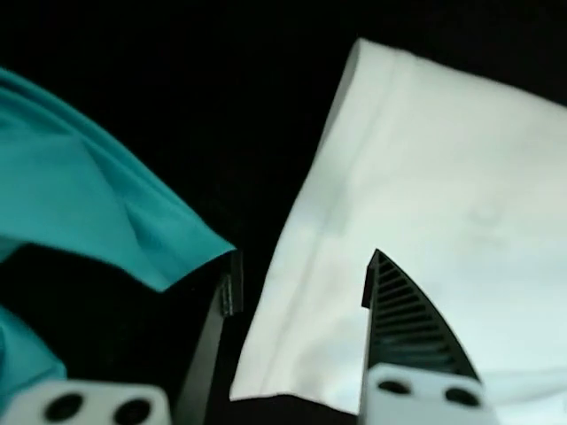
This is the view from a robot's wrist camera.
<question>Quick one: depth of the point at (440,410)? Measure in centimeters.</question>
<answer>7.0 cm, roughly.</answer>
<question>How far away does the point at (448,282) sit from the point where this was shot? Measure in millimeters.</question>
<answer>The depth is 198 mm.</answer>
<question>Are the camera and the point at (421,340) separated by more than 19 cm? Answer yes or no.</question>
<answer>No</answer>
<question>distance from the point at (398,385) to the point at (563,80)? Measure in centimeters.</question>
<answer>roughly 16.9 cm</answer>
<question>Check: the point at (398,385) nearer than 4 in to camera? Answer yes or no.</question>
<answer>Yes</answer>
